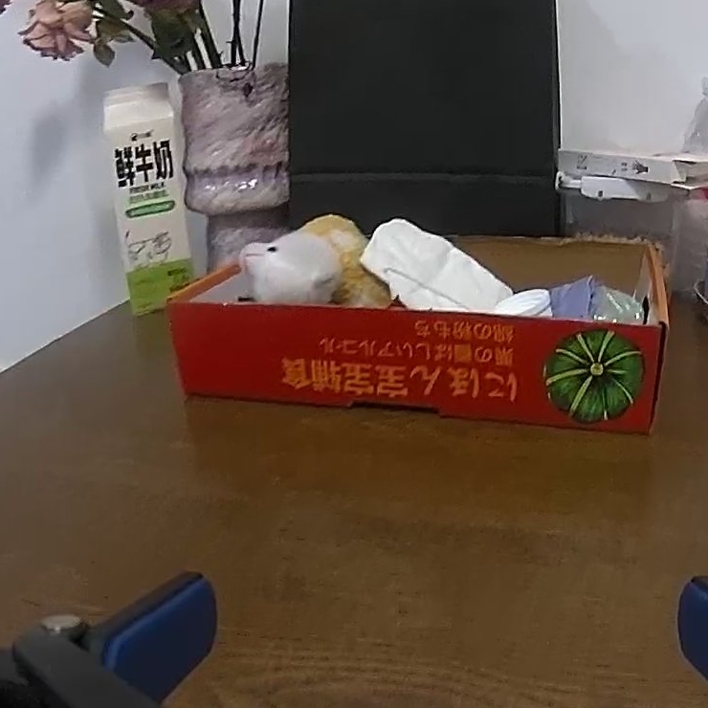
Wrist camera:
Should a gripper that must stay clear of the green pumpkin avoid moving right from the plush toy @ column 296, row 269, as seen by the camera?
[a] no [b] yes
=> b
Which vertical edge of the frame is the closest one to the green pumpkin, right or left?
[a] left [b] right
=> b
